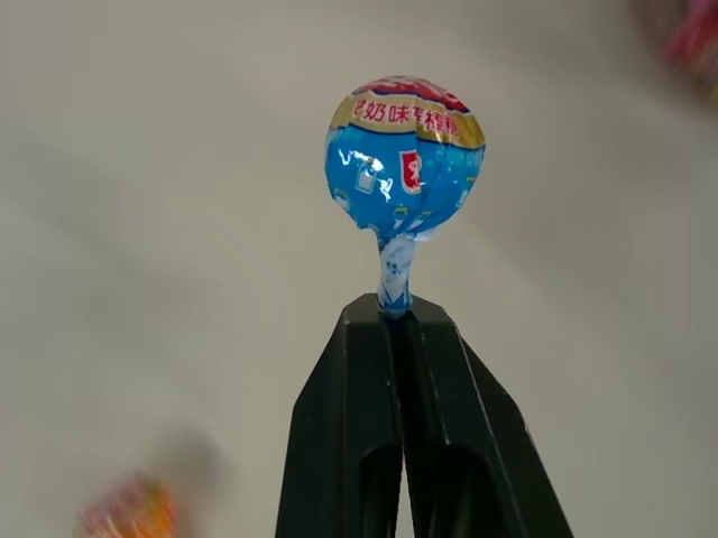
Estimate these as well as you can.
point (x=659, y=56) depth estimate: 0.186 m
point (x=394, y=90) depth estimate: 0.087 m
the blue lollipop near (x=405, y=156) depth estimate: 0.080 m
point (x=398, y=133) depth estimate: 0.081 m
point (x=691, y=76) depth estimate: 0.176 m
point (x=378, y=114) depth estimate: 0.083 m
